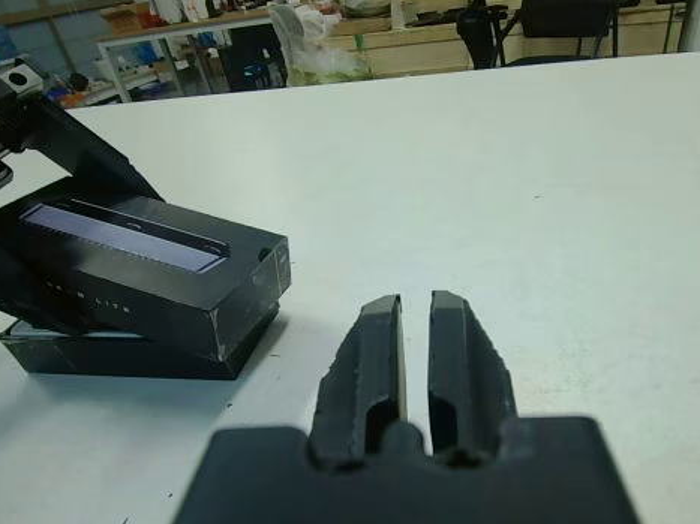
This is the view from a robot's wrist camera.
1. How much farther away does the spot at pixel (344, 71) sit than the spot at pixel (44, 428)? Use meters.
That's about 2.298 m.
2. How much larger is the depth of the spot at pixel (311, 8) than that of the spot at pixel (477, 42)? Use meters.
The spot at pixel (311, 8) sits 0.639 m further back.
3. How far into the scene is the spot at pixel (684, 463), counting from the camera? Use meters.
Close to 0.108 m.
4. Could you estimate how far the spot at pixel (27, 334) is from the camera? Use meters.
Approximately 0.198 m.
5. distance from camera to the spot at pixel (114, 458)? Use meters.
0.157 m or so.
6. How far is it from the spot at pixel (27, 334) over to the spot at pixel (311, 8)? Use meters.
approx 2.874 m
